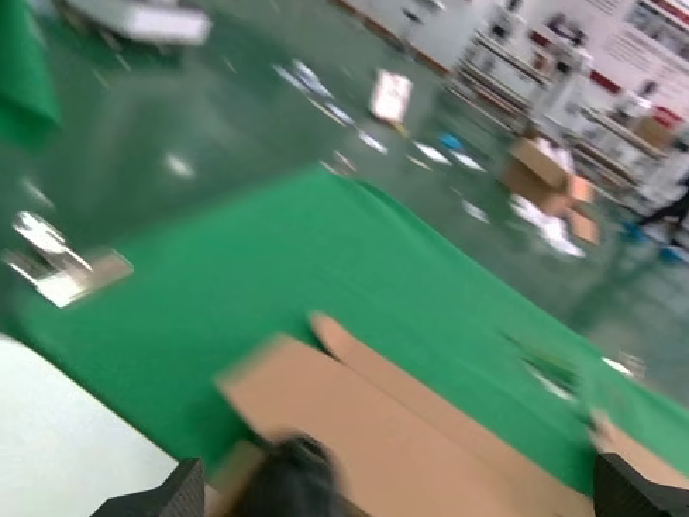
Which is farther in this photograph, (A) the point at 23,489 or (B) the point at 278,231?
(B) the point at 278,231

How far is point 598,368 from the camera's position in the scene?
0.762 meters

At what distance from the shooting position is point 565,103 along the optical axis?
22.274 feet

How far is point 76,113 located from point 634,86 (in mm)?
6530

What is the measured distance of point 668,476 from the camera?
61.6cm

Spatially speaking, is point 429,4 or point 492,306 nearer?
point 492,306

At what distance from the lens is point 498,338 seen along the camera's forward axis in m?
0.682

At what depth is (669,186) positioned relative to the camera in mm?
6666

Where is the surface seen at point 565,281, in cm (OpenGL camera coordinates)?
(146.1, -14.9, -357.0)

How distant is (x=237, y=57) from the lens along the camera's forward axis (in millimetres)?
3672

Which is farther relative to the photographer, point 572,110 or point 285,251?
point 572,110

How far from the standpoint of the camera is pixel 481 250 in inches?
126.55

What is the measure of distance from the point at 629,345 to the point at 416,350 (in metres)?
3.168

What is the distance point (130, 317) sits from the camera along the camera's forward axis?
41.8cm

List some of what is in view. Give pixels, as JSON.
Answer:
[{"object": "blurred black cord", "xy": [295, 512]}]

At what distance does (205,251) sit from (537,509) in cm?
36.5

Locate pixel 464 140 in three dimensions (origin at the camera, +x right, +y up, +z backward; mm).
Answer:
(1134, 1118, -5137)

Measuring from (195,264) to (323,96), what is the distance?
3.675 m
